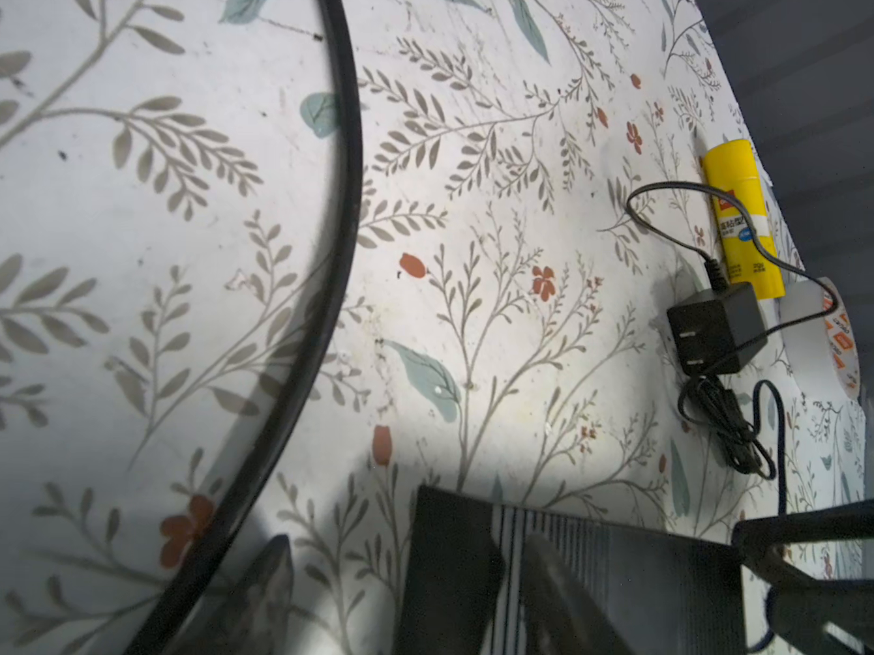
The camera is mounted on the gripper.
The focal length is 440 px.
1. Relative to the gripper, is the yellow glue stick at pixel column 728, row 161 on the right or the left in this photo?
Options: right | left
right
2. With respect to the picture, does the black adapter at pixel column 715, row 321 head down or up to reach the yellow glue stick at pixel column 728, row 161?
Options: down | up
up
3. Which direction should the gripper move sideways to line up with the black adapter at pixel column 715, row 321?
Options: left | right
right
